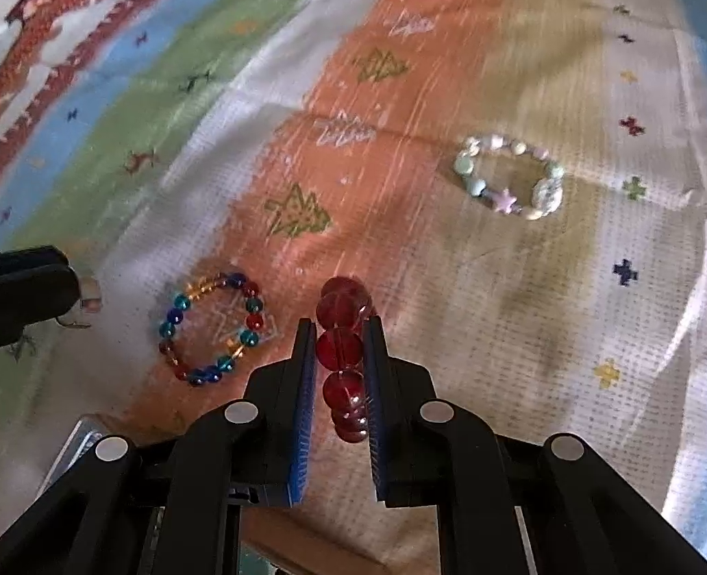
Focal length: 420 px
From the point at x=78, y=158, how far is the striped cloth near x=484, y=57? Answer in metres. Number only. 0.342
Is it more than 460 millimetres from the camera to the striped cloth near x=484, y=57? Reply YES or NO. NO
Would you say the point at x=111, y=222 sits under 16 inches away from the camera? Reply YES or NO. YES
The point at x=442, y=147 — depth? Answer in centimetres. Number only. 24.6
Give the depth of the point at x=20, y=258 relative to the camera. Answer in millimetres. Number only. 98
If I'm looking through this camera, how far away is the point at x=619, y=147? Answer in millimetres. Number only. 224
